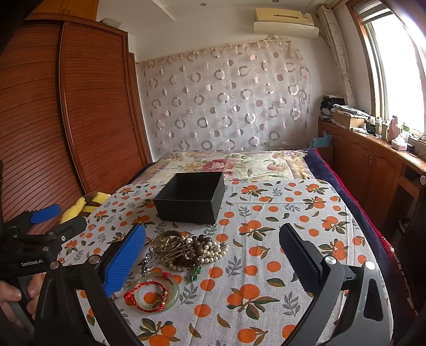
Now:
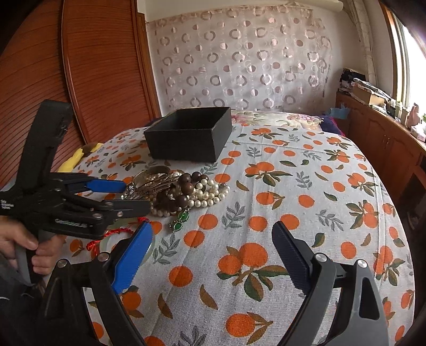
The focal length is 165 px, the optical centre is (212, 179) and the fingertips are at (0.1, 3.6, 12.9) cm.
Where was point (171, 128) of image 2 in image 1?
[176, 195]
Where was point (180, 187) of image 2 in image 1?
[194, 250]
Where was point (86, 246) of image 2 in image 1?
[124, 296]
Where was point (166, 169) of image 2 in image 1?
[176, 232]
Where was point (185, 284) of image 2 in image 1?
[206, 315]
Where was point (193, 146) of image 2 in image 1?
[196, 212]
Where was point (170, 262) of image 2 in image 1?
[193, 302]
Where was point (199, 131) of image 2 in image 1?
[201, 201]
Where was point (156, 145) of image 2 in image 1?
[164, 212]
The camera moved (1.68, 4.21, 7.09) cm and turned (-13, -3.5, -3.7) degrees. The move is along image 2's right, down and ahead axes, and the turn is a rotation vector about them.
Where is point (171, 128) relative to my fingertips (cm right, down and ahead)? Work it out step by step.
Same point in image 1: (176, 195)
Lens distortion: too large to triangulate
Depth by eye ~ 33.2 cm
Right of the camera ~ -8.7 cm
Down from the camera ~ -11.0 cm
From the fingertips = (right, down, depth) - fingertips = (-8.7, -11.0, 33.2) - (0.1, 3.6, 12.9) = (-8.8, -14.6, 20.3) cm
Is that point where the fingertips would close? no
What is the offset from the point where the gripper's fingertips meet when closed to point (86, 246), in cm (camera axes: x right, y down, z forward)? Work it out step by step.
Same point in image 1: (124, 296)
Lens distortion: too large to triangulate
Depth by eye ~ 13.1 cm
Right of the camera ~ -13.9 cm
Down from the camera ~ 7.4 cm
From the fingertips = (right, down, depth) - fingertips = (-13.9, 7.4, 13.1) - (0.1, 3.6, 12.9) = (-14.0, 3.8, 0.2) cm
Is that point where the fingertips would close? no
